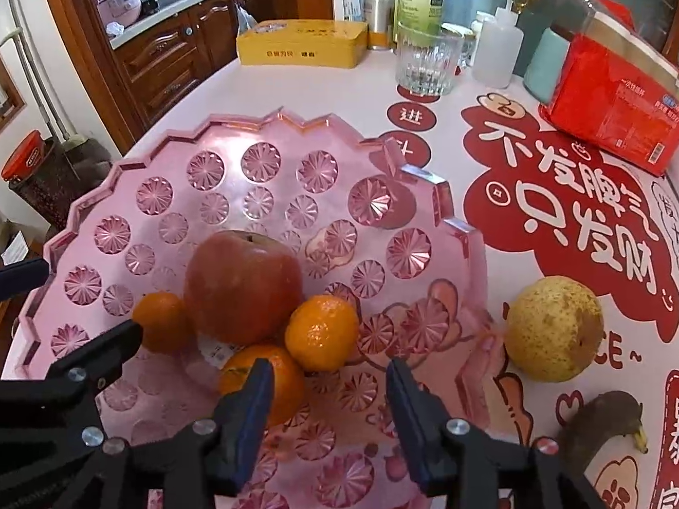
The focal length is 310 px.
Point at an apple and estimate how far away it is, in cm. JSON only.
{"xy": [243, 289], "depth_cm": 14.8}
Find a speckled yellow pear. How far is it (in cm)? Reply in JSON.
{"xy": [554, 337], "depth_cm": 13.9}
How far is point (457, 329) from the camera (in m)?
0.134
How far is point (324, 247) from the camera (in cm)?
20.7
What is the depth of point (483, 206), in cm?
24.4
